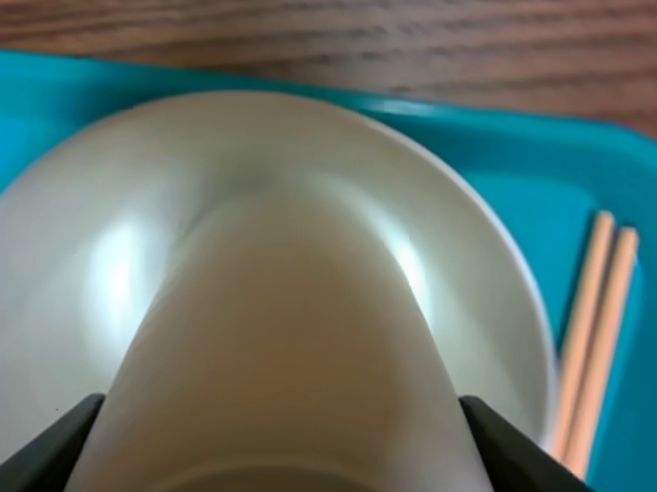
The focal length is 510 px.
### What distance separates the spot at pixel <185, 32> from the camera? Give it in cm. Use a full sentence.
The spot at pixel <185, 32> sits 12.5 centimetres from the camera.

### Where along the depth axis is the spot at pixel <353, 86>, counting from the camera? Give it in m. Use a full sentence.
The camera sees the spot at pixel <353, 86> at a depth of 0.132 metres.

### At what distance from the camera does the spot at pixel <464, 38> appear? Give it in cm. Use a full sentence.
The range from the camera to the spot at pixel <464, 38> is 13.1 centimetres.

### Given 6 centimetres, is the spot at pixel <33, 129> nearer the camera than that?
No.

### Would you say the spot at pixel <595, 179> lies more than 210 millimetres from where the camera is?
No.

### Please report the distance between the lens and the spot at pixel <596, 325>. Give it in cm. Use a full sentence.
The depth of the spot at pixel <596, 325> is 14.8 centimetres.

